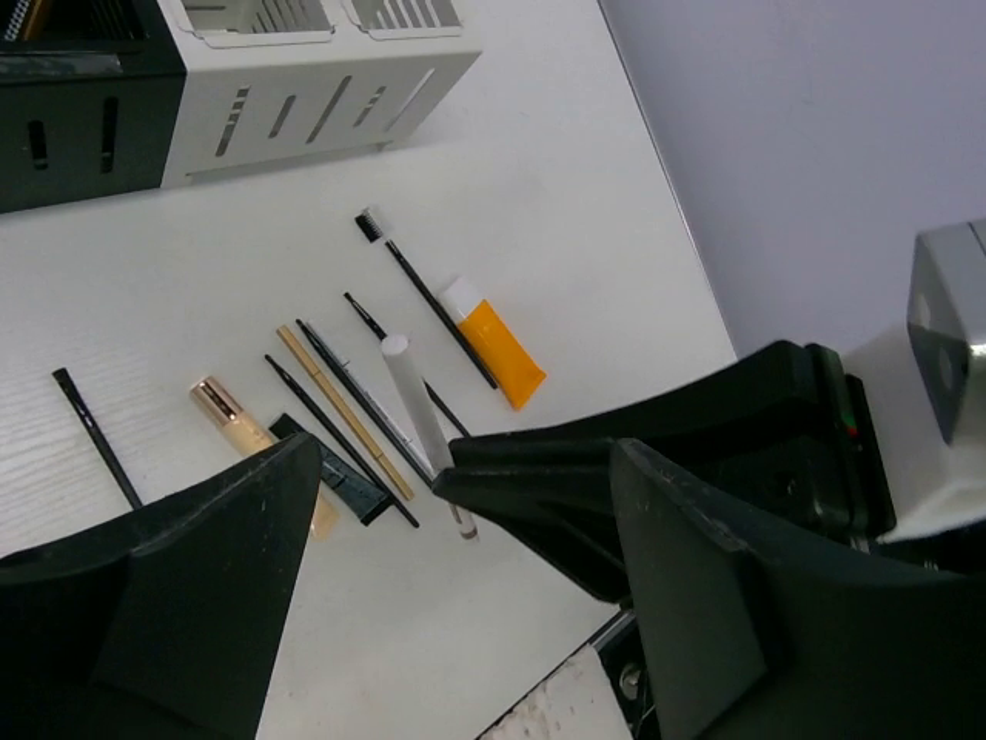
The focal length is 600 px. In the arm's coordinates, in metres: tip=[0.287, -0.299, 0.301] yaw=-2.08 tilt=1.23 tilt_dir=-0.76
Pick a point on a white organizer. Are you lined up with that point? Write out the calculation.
White organizer: pixel (293, 77)
Going straight down, the gripper lands at: (222, 503)
Error right in the image ≈ -0.015 m, ignoring height (the point only appears right of the landing spot because of the viewpoint)
Error up in the image ≈ 0.218 m
Image right, in the arm's axes = (cos(yaw), sin(yaw)) = (cos(-2.08), sin(-2.08)) = (-0.487, -0.873)
Image up, in the arm's axes = (-sin(yaw), cos(yaw)) = (0.873, -0.487)
Move = error right × image right + error up × image up = -0.015 × (-0.487, -0.873) + 0.218 × (0.873, -0.487) = (0.198, -0.093) m
New position = tip + move = (0.287, -0.299) + (0.198, -0.093) = (0.485, -0.392) m
Length of the move = √(0.198² + (-0.093)²) = 0.219 m
Lined up (within 0.02 m)? 0.219 ≥ 0.02, so no
